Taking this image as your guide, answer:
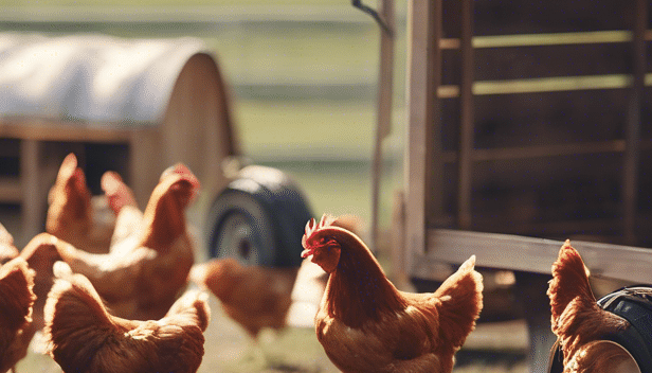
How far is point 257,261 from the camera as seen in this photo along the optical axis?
7595mm

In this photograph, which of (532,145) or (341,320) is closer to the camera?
(341,320)

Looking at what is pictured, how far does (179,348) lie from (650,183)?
412 cm

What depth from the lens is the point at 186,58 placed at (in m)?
9.05

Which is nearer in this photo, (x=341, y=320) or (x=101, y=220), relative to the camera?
(x=341, y=320)

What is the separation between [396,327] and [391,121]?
6.13ft

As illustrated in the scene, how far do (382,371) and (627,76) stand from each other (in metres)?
3.41

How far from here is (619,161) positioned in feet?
26.4

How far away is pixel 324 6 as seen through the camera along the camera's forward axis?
32.4m

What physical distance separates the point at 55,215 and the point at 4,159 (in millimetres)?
2652

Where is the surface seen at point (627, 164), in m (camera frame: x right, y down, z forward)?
(1.89, -0.14, 7.88)

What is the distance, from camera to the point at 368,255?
5.29m

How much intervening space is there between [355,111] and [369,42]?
10256mm

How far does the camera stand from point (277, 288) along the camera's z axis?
24.0 ft

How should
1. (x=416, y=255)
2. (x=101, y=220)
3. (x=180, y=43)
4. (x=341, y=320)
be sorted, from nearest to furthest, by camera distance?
1. (x=341, y=320)
2. (x=416, y=255)
3. (x=101, y=220)
4. (x=180, y=43)

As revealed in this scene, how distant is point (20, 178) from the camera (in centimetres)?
951

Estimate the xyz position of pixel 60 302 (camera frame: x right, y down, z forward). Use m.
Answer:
(-1.14, 0.50, 5.11)

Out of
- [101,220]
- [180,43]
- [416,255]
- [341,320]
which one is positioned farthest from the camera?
[180,43]

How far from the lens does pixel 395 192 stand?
651 cm

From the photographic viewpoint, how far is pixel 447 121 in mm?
6927

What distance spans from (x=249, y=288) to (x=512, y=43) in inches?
84.9

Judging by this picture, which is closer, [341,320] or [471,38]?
[341,320]

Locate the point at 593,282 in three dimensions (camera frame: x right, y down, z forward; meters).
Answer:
(1.30, 0.47, 6.10)
